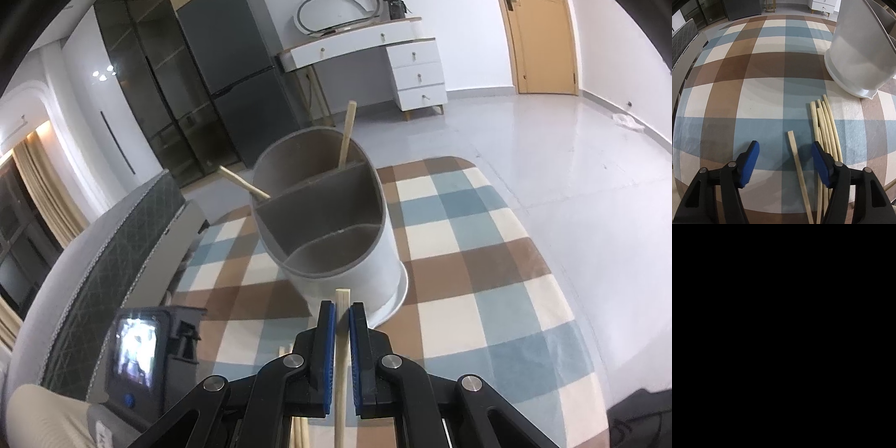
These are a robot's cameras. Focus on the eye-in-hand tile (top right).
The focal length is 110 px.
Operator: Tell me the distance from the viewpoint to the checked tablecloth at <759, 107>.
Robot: roughly 137 mm
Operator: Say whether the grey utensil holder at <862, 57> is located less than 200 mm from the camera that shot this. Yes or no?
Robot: yes
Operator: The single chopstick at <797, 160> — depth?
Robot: roughly 112 mm
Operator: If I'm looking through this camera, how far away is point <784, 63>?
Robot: roughly 163 mm
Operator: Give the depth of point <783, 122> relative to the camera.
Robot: roughly 130 mm
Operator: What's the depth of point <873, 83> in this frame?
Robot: roughly 98 mm
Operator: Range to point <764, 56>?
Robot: roughly 169 mm
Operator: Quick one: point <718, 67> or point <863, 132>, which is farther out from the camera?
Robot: point <718, 67>
